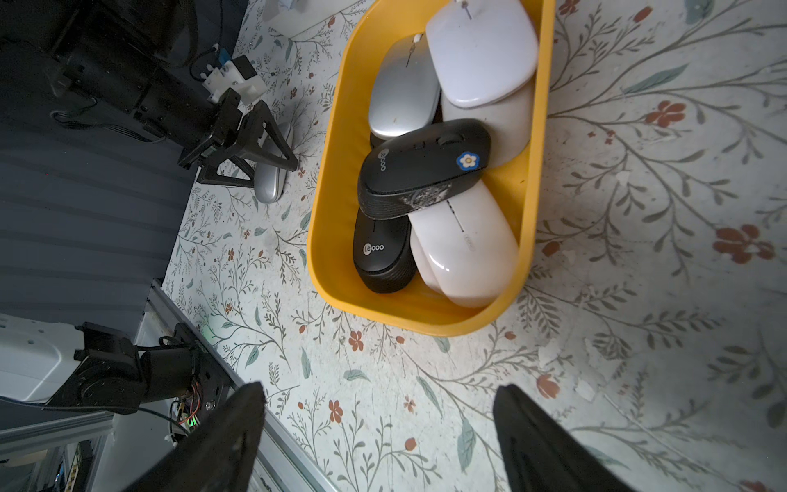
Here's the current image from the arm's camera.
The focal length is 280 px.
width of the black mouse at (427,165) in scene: 5.0cm
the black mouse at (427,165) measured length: 9.0cm
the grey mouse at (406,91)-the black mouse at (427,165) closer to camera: the black mouse
